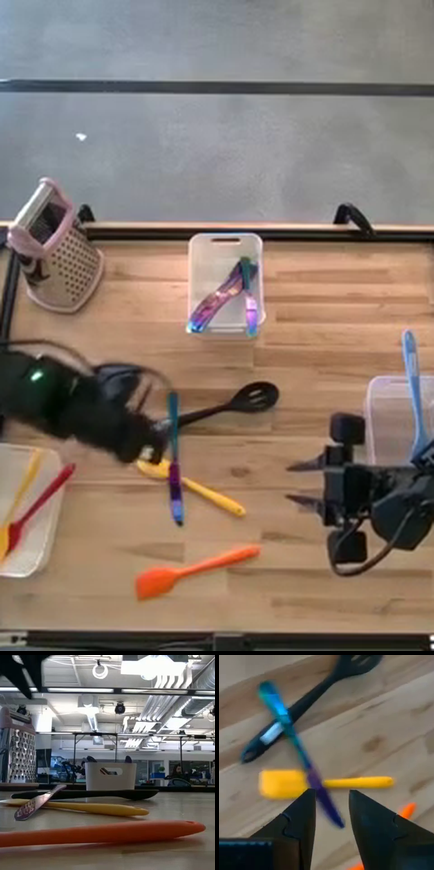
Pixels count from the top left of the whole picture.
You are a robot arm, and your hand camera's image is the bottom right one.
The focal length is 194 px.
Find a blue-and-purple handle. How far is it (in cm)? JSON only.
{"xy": [305, 759], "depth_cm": 26.0}
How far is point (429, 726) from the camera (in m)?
0.335
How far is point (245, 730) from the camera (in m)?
0.244
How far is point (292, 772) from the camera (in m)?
0.262
